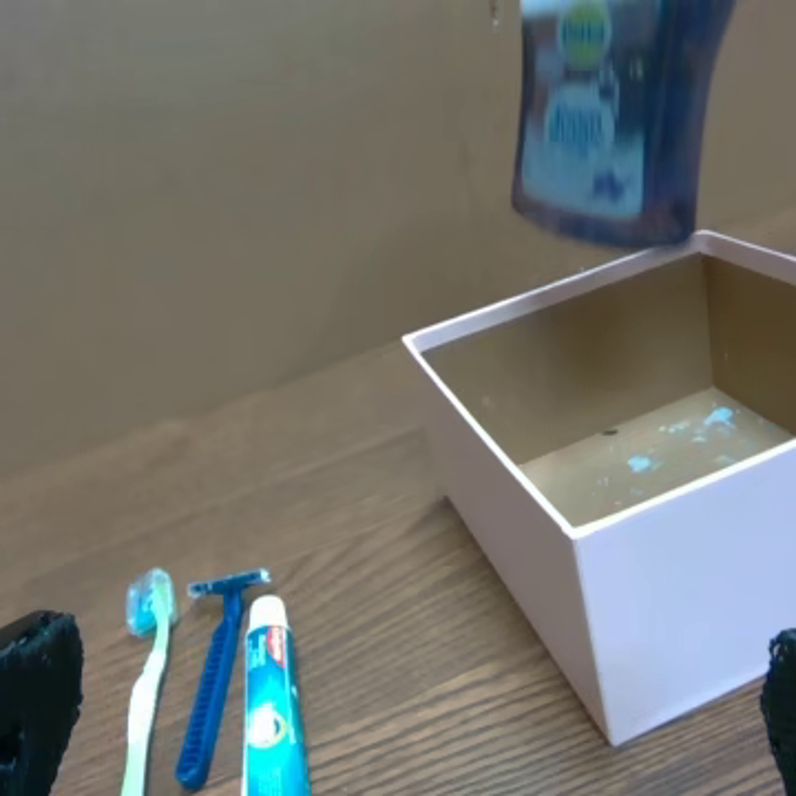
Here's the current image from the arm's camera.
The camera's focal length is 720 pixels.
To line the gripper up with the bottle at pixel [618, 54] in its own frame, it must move 7.1 cm up.
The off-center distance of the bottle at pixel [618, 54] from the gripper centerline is 6.8 cm to the right.
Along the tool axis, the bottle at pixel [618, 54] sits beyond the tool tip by 20.4 cm.
